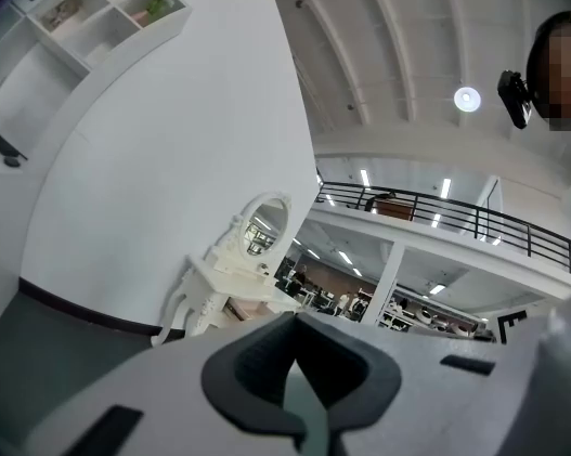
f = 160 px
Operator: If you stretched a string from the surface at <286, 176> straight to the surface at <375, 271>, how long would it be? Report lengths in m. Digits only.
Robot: 5.74
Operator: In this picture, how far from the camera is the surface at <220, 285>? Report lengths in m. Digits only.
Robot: 0.81
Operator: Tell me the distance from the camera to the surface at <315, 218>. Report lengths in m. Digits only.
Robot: 4.22
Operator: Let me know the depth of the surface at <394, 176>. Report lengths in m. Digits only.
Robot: 5.04
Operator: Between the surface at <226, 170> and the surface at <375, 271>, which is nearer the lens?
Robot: surface at <226, 170>
